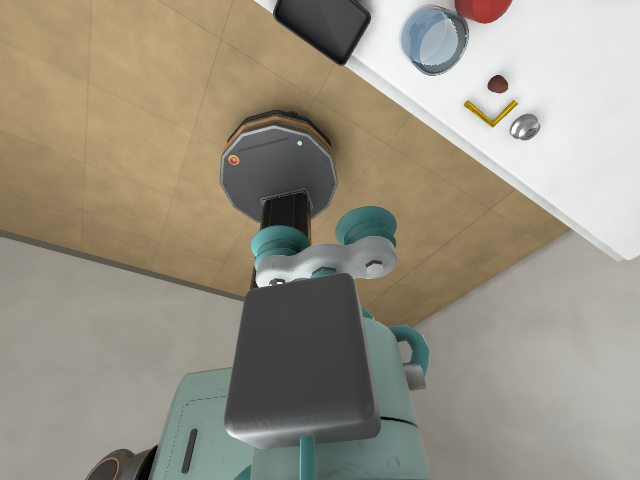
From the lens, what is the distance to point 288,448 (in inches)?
2.77

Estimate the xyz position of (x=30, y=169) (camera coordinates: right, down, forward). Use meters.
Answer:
(-1.565, -0.381, 1.519)

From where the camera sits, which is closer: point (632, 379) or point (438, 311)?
point (632, 379)

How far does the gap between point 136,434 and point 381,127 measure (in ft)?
7.088

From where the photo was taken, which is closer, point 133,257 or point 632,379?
point 632,379

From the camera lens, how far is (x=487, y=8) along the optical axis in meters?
0.371

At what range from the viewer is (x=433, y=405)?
8.072 feet

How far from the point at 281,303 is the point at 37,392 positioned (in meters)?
2.203

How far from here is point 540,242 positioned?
2111 mm

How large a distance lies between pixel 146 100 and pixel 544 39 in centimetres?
147.7

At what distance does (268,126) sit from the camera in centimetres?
115.9

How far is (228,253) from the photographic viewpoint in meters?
2.049

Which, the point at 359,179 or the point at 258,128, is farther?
the point at 359,179

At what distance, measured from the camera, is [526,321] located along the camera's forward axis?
6.780 feet

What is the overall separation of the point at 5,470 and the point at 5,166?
1.482 meters

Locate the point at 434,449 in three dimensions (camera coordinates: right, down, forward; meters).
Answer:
(0.945, 1.729, 2.320)

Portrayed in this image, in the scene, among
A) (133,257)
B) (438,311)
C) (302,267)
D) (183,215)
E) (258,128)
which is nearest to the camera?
(302,267)

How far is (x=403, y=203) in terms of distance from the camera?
179.4cm

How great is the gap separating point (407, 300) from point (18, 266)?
2.873m

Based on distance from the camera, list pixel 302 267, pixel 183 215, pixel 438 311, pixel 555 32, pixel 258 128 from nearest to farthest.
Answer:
pixel 302 267
pixel 555 32
pixel 258 128
pixel 183 215
pixel 438 311

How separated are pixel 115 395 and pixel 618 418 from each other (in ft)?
9.257

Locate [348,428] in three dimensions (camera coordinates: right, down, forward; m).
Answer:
(0.006, 0.038, 0.057)

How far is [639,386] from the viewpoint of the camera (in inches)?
59.07
